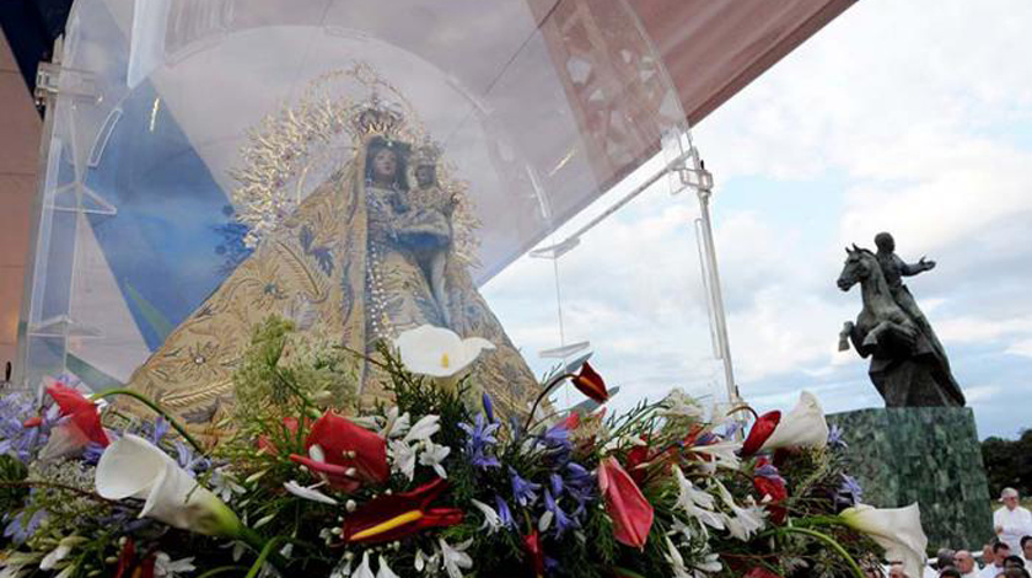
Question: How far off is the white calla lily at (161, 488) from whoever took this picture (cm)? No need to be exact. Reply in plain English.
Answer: From the viewpoint of this photo, the white calla lily at (161, 488) is 102cm away.

